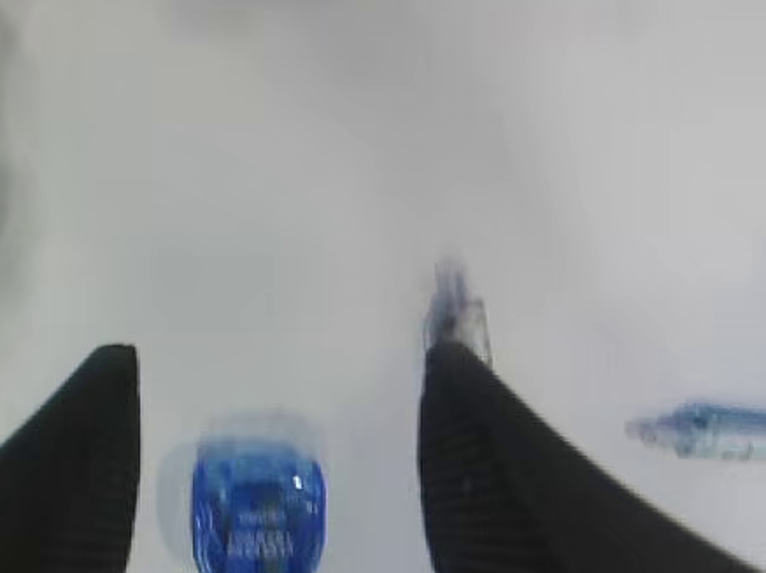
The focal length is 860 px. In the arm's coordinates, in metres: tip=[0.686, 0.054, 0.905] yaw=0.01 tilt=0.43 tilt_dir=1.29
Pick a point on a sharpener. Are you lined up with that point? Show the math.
Sharpener: at (262, 523)
Going straight down, the gripper lands at: (218, 305)
Error right in the picture ≈ 0.010 m
Error up in the picture ≈ -0.054 m
Picture right, in the arm's axes = (cos(yaw), sin(yaw)) = (cos(0.01), sin(0.01)) = (1.000, 0.010)
Picture up, in the arm's axes = (-sin(yaw), cos(yaw)) = (-0.010, 1.000)
Move = error right * picture right + error up * picture up = 0.010 * (1.000, 0.010) + (-0.054) * (-0.010, 1.000) = (0.011, -0.054) m
Goal = tip + move = (0.686, 0.054) + (0.011, -0.054) = (0.697, 0.000) m
Length of the move = sqrt(0.011^2 + (-0.054)^2) = 0.055 m
Lined up (within 0.02 m)? 0.055 >= 0.02, so no
